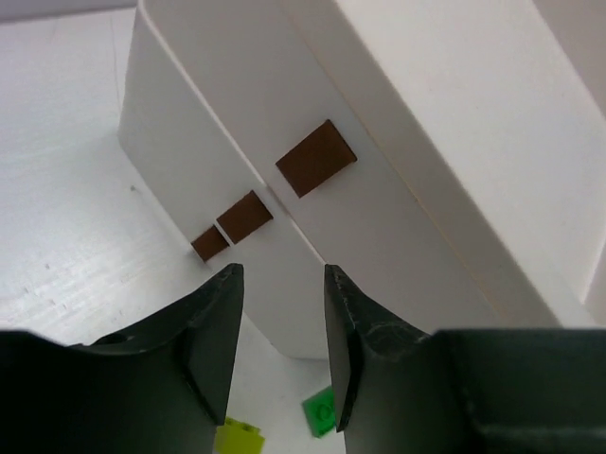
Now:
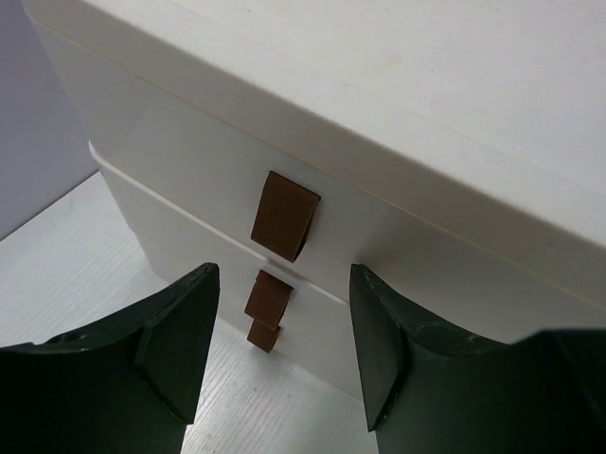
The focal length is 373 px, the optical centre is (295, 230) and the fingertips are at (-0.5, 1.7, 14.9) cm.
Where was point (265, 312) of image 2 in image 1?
[235, 228]
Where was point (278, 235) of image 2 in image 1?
[301, 173]
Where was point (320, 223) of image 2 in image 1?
[341, 179]
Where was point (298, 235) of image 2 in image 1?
[317, 181]
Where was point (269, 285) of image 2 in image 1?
[253, 206]
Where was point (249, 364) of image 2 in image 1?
[181, 265]
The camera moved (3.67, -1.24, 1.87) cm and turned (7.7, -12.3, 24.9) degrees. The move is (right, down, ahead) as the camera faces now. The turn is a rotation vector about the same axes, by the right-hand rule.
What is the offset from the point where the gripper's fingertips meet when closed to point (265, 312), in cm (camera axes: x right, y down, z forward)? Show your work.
Match in image 1: (235, 228)
Lens distortion: small
Corrected for the turn = (235, 228) rotated by (-7.7, 12.3, -24.9) degrees = (329, 285)
Shift in x = 329 − 265 = 64 px
Pixels from centre = 329 − 295 = 34 px
Depth = (focal length × move right − pixels from centre × move ahead) ÷ shift = (373 × 3.67 − 34 × 1.87) ÷ 64 = (1368.91 − 63.58) ÷ 64 = 1305.33 ÷ 64 = 20.4 cm
Right of the camera = (x − centre x) × depth ÷ focal length = (265 − 295) × 20.4 ÷ 373 = -1.6 cm
Down from the camera = (y − centre y) × depth ÷ focal length = (312 − 230) × 20.4 ÷ 373 = 4.5 cm
Offset = (right, down, depth) − fingertips = (-1.6, 4.5, 20.4) − (-0.5, 1.7, 14.9) = (-1.1, 2.8, 5.5) cm
Would closing now pinch that exact spot? no
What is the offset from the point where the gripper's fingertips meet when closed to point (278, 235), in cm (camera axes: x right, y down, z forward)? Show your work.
Match in image 1: (301, 173)
Lens distortion: small
Corrected for the turn = (301, 173) rotated by (-7.7, 12.3, -24.9) degrees = (365, 207)
Shift in x = 365 − 278 = 87 px
Pixels from centre = 365 − 295 = 70 px
Depth = (focal length × move right − pixels from centre × move ahead) ÷ shift = (373 × 3.67 − 70 × 1.87) ÷ 87 = (1368.91 − 130.9) ÷ 87 = 1238.01 ÷ 87 = 14.2 cm
Right of the camera = (x − centre x) × depth ÷ focal length = (278 − 295) × 14.2 ÷ 373 = -0.6 cm
Down from the camera = (y − centre y) × depth ÷ focal length = (235 − 230) × 14.2 ÷ 373 = 0.2 cm
Offset = (right, down, depth) − fingertips = (-0.6, 0.2, 14.2) − (-0.5, 1.7, 14.9) = (-0.1, -1.5, -0.7) cm
Would closing now pinch that exact spot? maybe
